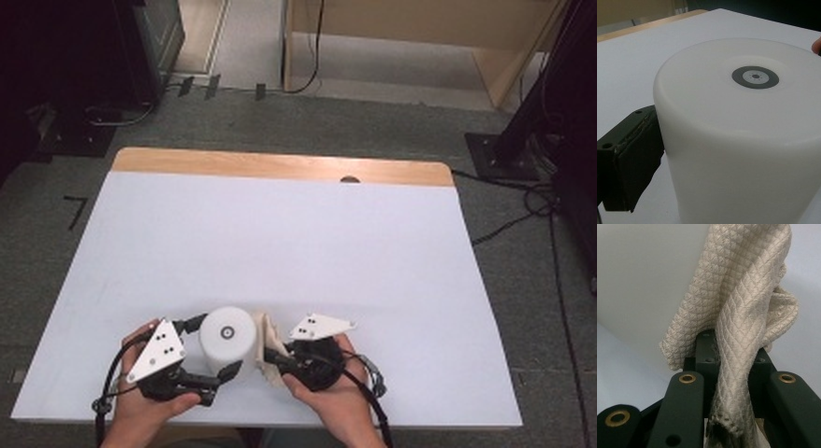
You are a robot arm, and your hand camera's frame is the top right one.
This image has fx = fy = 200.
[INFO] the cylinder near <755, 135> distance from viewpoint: 5.4 cm.
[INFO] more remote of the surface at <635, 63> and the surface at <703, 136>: The surface at <635, 63>.
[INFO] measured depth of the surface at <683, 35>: 44.7 cm.
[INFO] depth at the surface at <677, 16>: 59.8 cm.
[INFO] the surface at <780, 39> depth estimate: 42.4 cm.
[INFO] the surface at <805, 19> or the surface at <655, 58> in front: The surface at <655, 58>.
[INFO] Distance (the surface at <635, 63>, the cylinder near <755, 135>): 33.7 cm.
